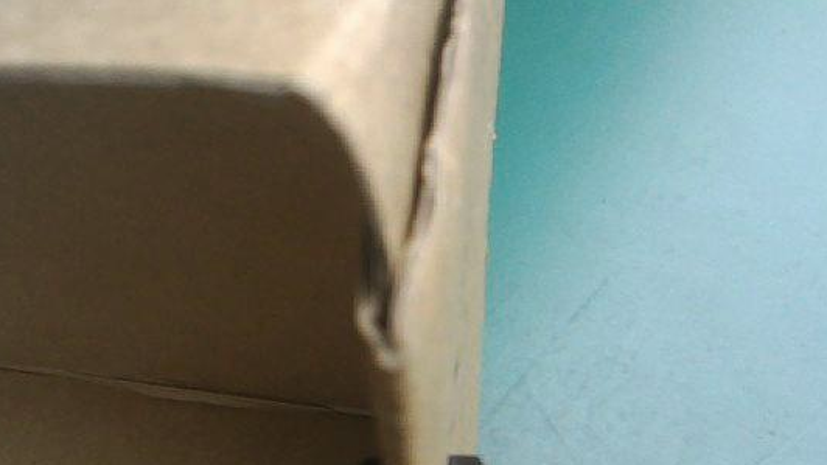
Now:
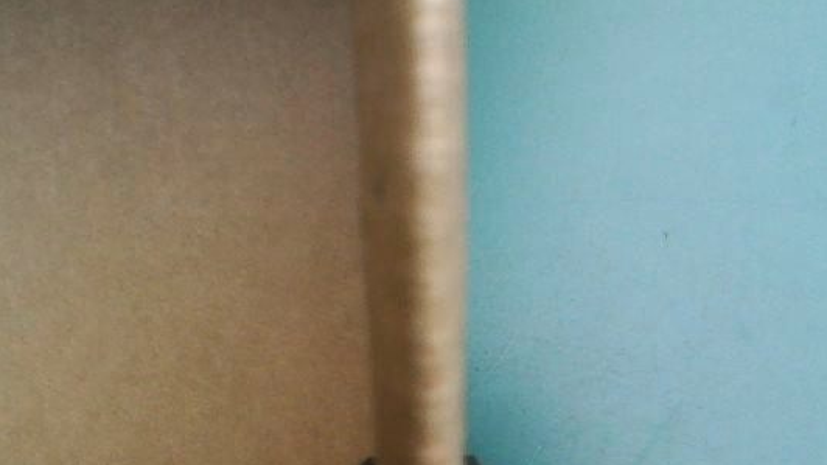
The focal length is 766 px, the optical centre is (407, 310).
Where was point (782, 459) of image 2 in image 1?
out of view
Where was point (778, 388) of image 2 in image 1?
out of view
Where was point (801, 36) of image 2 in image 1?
out of view
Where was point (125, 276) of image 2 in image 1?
out of view
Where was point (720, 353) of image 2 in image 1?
out of view
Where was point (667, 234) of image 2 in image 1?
out of view
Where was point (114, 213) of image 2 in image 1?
out of view
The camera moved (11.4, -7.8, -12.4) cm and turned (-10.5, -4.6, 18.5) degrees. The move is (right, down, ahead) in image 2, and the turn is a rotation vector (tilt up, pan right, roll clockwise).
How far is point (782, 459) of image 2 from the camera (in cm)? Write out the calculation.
Same point in image 1: out of view, so can't triangulate
Depth ≈ 35.2 cm
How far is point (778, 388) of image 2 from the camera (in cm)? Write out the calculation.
Same point in image 1: out of view, so can't triangulate
Depth ≈ 36.1 cm
